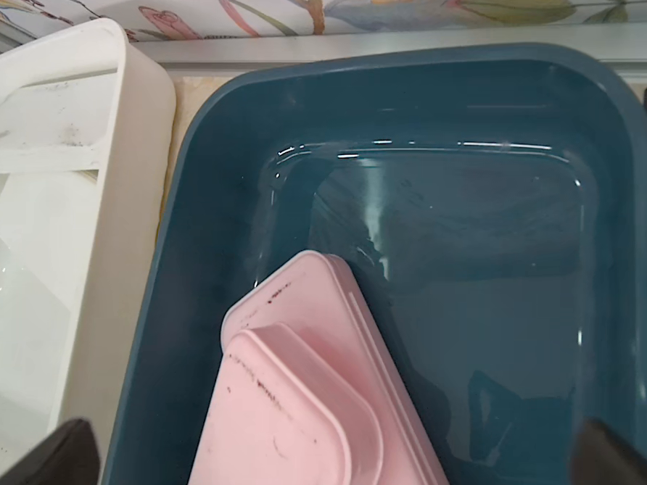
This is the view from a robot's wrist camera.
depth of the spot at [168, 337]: 28.7 cm.
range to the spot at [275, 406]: 22.1 cm.
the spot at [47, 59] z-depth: 42.6 cm.
